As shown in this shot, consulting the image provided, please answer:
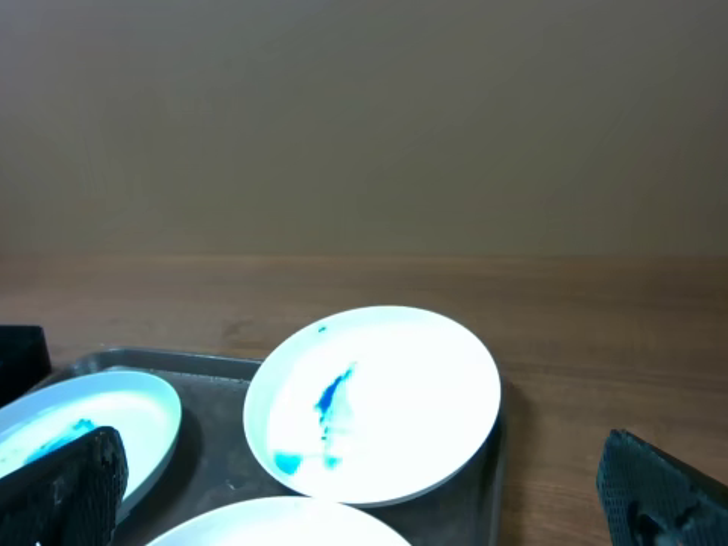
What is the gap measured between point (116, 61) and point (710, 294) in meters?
0.749

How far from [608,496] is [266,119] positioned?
60.5 cm

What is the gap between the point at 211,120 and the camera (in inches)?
25.35

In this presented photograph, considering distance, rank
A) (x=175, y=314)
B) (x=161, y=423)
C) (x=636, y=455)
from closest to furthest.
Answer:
(x=636, y=455), (x=161, y=423), (x=175, y=314)

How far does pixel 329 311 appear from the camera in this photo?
0.541 m

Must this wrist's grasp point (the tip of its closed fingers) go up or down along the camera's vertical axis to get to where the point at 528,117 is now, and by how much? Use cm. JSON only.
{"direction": "up", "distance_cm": 20.5}

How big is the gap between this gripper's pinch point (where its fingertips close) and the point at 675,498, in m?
0.052

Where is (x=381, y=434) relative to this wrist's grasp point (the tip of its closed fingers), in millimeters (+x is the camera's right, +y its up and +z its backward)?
(13, -80, -255)

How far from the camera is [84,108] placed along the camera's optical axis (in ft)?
2.254

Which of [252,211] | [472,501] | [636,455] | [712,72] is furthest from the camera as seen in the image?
[252,211]

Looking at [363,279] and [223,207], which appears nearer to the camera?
[363,279]

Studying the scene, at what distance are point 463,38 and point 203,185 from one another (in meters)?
0.394

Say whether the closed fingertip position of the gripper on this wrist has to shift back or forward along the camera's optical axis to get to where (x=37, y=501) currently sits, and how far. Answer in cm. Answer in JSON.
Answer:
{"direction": "back", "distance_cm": 2.5}

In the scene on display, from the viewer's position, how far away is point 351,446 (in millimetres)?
343

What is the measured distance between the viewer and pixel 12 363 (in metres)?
0.448

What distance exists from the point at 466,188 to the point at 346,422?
34.1cm

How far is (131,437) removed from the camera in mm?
381

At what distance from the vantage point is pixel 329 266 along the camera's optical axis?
64.8cm

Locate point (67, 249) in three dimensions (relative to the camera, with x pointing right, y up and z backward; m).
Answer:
(-0.499, 0.040, -0.821)

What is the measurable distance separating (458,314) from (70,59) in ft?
2.017

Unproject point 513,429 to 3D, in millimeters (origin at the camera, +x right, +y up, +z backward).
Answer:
(106, -112, -350)

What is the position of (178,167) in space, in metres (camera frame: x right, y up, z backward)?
(-0.262, 0.149, -0.691)

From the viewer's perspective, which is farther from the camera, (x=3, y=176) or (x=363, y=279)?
(x=3, y=176)

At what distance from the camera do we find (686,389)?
36.6 cm

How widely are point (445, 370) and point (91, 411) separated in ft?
0.978

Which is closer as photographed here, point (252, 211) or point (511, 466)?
point (511, 466)

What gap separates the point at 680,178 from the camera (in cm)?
52.6
